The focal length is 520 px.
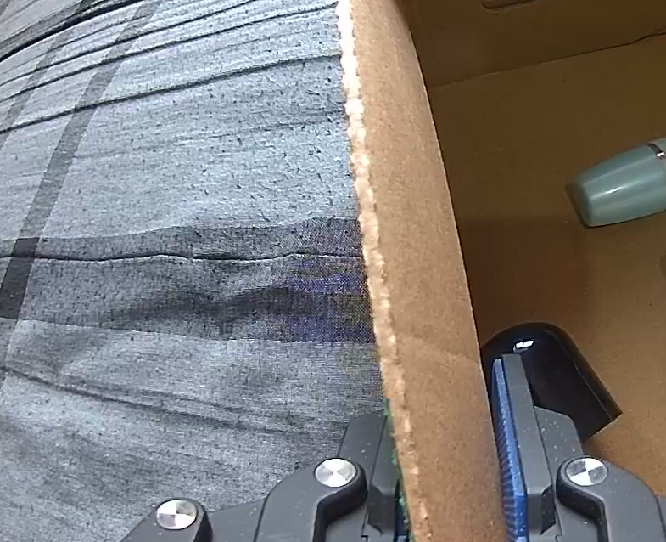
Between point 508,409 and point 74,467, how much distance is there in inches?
8.46

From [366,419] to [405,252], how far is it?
3.3cm

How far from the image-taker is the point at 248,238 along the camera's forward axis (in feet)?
0.778

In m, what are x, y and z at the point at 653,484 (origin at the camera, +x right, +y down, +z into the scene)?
(0.100, 0.073, 0.137)

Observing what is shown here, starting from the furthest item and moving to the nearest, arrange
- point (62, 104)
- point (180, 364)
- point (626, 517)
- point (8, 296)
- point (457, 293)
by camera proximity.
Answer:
point (62, 104)
point (8, 296)
point (180, 364)
point (457, 293)
point (626, 517)

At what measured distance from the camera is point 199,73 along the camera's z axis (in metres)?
0.312

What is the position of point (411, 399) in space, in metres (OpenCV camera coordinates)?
(0.011, 0.019, 0.076)

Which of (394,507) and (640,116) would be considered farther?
(640,116)

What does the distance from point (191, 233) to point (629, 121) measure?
0.207 m

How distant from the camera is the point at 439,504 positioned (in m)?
0.071

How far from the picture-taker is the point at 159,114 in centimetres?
30.9

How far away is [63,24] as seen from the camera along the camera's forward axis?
1.468 feet

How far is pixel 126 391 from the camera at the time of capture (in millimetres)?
226

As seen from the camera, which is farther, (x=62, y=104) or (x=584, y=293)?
(x=62, y=104)

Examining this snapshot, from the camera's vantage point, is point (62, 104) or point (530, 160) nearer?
point (530, 160)

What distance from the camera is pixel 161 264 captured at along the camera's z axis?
24.9 cm

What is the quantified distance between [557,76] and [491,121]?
0.130ft

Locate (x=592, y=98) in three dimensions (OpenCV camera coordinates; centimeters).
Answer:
(11.0, -7.5, 19.6)

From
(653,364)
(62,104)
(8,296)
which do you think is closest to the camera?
(653,364)

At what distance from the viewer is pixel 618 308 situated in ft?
0.533

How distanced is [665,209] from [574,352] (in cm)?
6.8

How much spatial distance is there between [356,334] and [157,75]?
9.63 inches

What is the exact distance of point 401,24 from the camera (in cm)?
15.5
